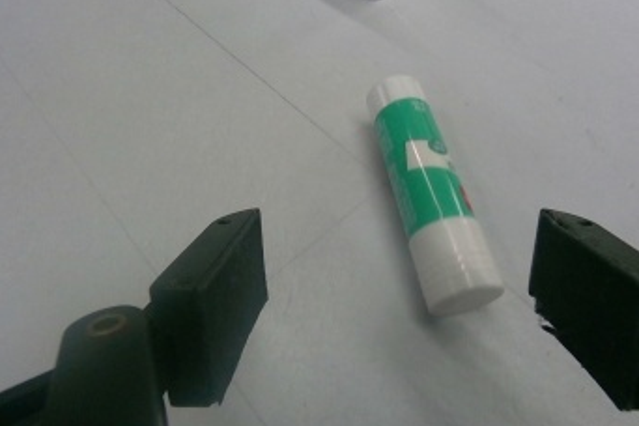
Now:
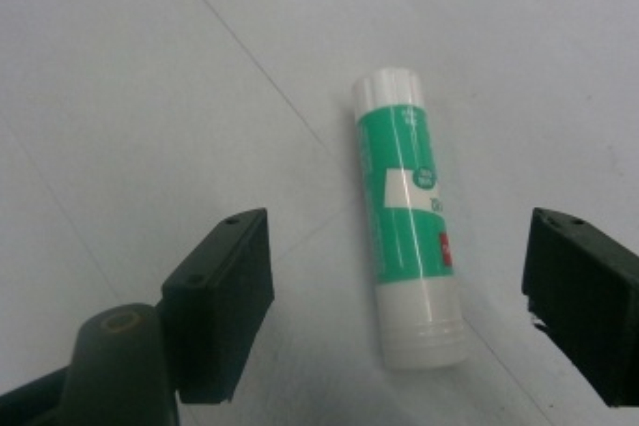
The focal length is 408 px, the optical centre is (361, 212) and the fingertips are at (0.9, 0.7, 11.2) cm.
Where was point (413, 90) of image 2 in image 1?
[417, 89]
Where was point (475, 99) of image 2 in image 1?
[468, 107]
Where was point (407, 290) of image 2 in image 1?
[434, 229]
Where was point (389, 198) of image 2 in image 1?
[411, 163]
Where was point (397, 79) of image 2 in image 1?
[403, 82]
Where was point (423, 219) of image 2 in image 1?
[442, 175]
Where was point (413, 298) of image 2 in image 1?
[440, 234]
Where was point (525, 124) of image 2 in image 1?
[514, 120]
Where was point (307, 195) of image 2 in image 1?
[335, 188]
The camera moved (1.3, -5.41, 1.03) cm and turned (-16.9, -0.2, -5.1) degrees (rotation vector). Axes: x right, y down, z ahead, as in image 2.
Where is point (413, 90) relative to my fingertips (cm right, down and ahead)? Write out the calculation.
In image 1: (417, 89)
Lens distortion: small
Without the rotation = (417, 89) rotated by (16.9, 0.2, 5.1) degrees = (445, -53)
Disparity in y = -53 − 90 = -143 px
Pixels from centre = -53 − 212 = -265 px
Depth = (focal length × move down − pixels from centre × move ahead) ÷ disparity = (408 × (-5.41) − (-265) × 1.03) ÷ (-143) = (-2207.28 − (-272.95)) ÷ (-143) = -1934.33 ÷ (-143) = 13.5 cm
Right of the camera = (x − centre x) × depth ÷ focal length = (413 − 361) × 13.5 ÷ 408 = 1.7 cm
Down from the camera = (y − centre y) × depth ÷ focal length = (90 − 212) × 13.5 ÷ 408 = -4.0 cm
Offset = (right, down, depth) − fingertips = (1.7, -4.0, 13.5) − (0.9, 0.7, 11.2) = (0.8, -4.7, 2.3) cm
If I closed now, would that point be between the fingertips? no
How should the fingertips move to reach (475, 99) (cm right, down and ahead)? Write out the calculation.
In image 1: (468, 107)
Lens distortion: small
Without the rotation = (468, 107) rotated by (16.9, 0.2, 5.1) degrees = (499, -24)
Disparity in y = -24 − 99 = -123 px
Pixels from centre = -24 − 212 = -236 px
Depth = (focal length × move down − pixels from centre × move ahead) ÷ disparity = (408 × (-5.41) − (-236) × 1.03) ÷ (-123) = (-2207.28 − (-243.08)) ÷ (-123) = -1964.2 ÷ (-123) = 16.0 cm
Right of the camera = (x − centre x) × depth ÷ focal length = (475 − 361) × 16.0 ÷ 408 = 4.5 cm
Down from the camera = (y − centre y) × depth ÷ focal length = (99 − 212) × 16.0 ÷ 408 = -4.4 cm
Offset = (right, down, depth) − fingertips = (4.5, -4.4, 16.0) − (0.9, 0.7, 11.2) = (3.6, -5.1, 4.8) cm
If I closed now, would that point be between the fingertips? no
